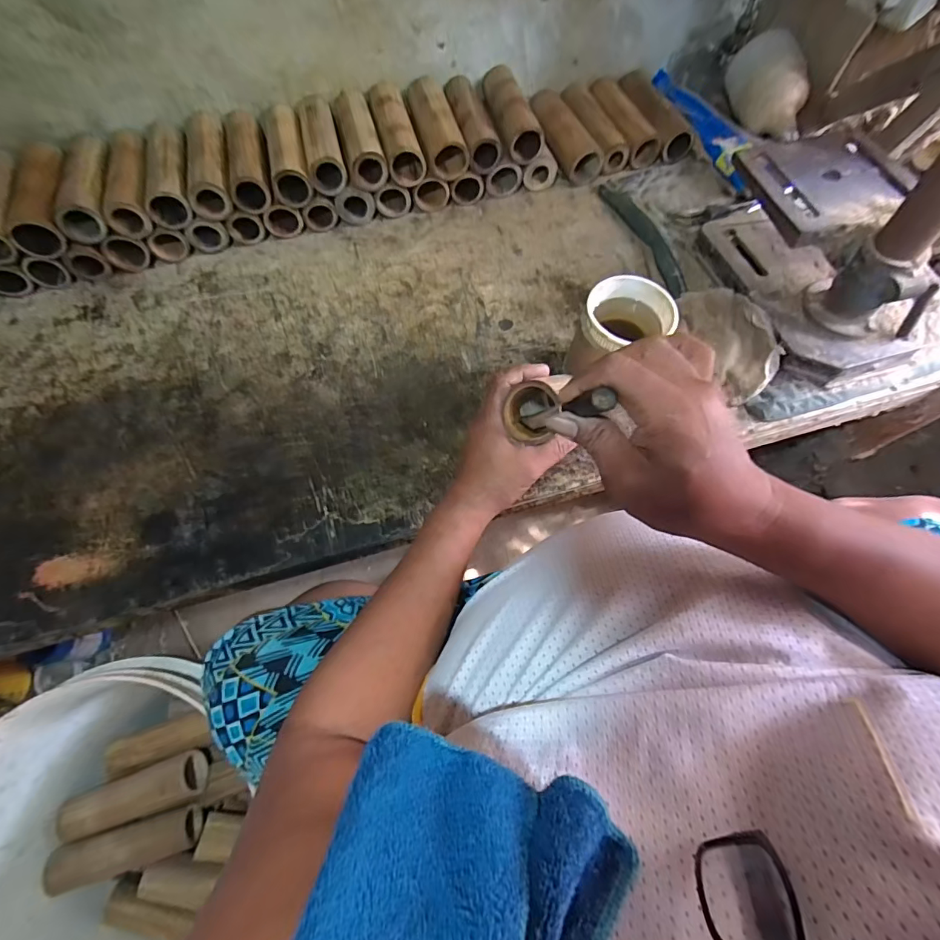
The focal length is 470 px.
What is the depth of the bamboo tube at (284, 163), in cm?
69.2
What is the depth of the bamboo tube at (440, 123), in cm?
71.1
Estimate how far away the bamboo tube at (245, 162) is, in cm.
68.5
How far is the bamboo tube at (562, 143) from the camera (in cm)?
77.1
